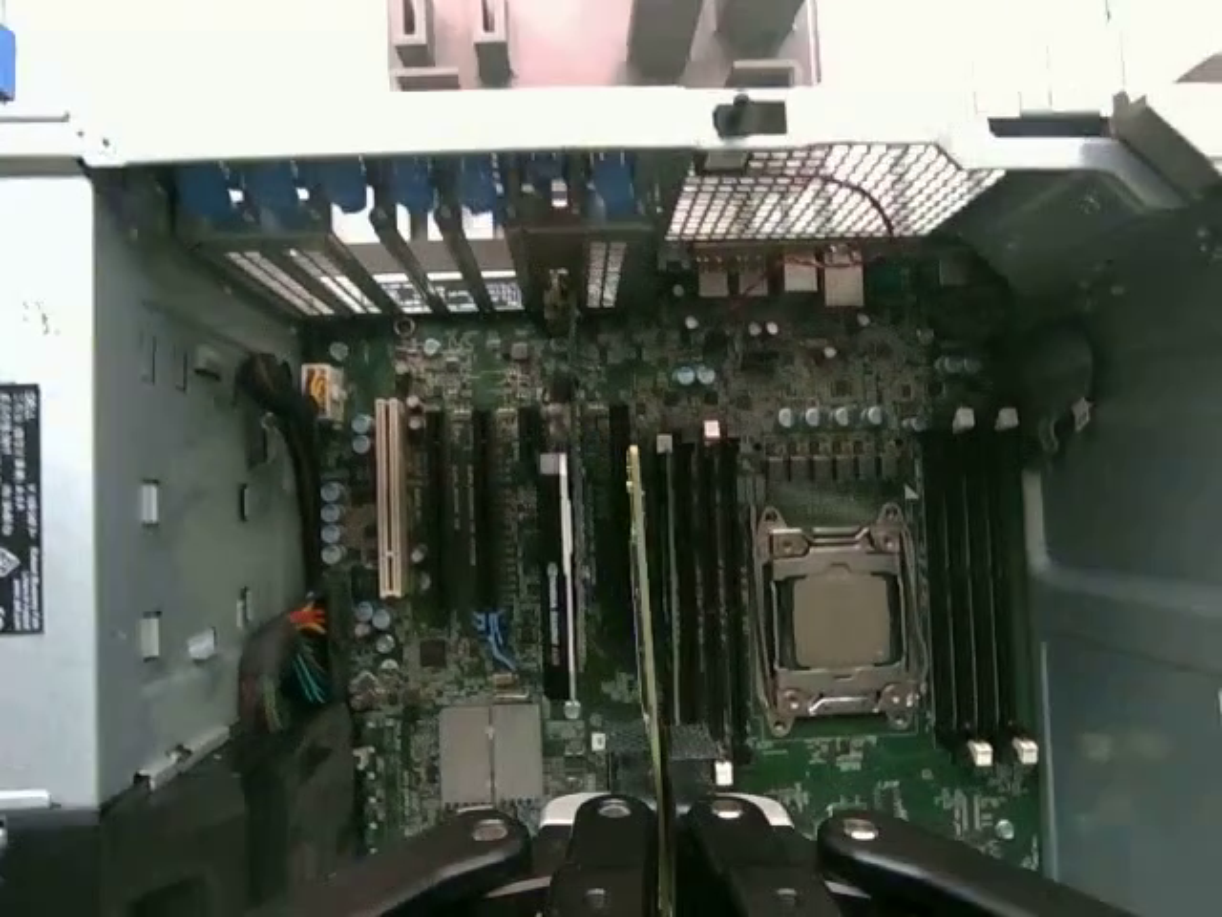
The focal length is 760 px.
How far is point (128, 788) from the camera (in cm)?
20.1
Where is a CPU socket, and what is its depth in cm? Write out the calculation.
Position in the image: (842, 650)
Opposite edges: (832, 527), (844, 714)
Apparent size = sqrt((844 - 832)^2 + (714 - 527)^2) = 187 px
Physical size ≈ 8.4 cm
Depth = focal length * physical size / apparent size = 760 * 8.4 / 187 = 34.1 cm
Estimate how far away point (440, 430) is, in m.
0.335
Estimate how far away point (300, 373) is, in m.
0.336
